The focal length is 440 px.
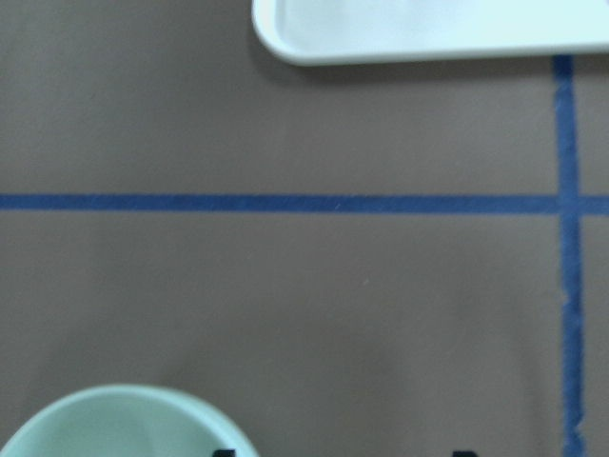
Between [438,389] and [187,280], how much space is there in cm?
14.1

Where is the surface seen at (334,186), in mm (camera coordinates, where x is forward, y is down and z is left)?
(236, -22, -15)

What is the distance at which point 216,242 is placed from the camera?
9.53 inches

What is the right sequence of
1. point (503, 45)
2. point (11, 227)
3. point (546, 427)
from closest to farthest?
point (546, 427)
point (503, 45)
point (11, 227)

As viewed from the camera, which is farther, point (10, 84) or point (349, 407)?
point (10, 84)

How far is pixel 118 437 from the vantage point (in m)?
0.219

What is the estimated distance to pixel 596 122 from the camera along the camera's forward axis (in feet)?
0.718

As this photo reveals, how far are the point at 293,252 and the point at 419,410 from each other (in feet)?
0.326

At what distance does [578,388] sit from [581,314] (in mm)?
34

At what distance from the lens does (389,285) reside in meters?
0.223

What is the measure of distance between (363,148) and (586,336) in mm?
141

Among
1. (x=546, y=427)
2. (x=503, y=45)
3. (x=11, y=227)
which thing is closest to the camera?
(x=546, y=427)

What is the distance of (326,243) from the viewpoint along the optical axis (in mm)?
232

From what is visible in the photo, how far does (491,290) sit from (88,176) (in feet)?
0.762

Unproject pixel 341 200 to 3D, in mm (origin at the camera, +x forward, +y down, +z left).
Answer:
(234, -14, -19)

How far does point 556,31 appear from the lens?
0.225m

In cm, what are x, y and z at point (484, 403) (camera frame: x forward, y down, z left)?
(20.8, 8.4, -8.5)

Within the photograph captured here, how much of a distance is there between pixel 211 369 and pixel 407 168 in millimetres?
148

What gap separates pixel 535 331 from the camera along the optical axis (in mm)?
209

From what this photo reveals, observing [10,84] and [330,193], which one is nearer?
[330,193]

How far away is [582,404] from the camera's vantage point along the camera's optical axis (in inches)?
7.94

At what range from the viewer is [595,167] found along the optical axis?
216 mm

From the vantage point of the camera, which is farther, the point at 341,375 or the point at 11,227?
the point at 11,227
